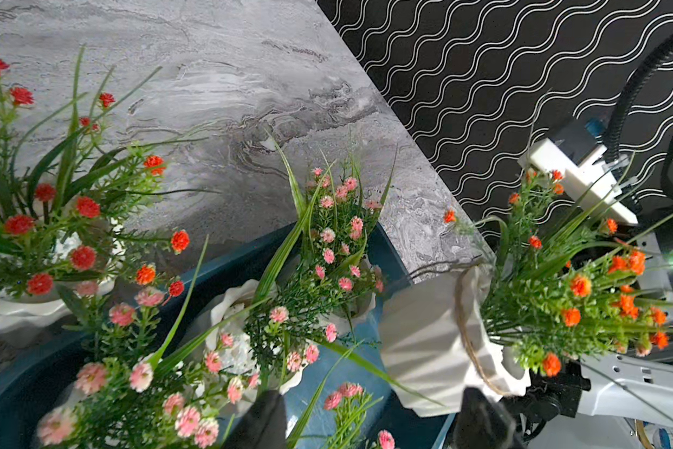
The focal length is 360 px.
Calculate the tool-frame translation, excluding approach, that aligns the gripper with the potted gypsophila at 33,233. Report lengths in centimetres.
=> 15.6 cm left and 0.3 cm up.
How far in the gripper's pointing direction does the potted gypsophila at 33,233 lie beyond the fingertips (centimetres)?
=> 8.1 cm.
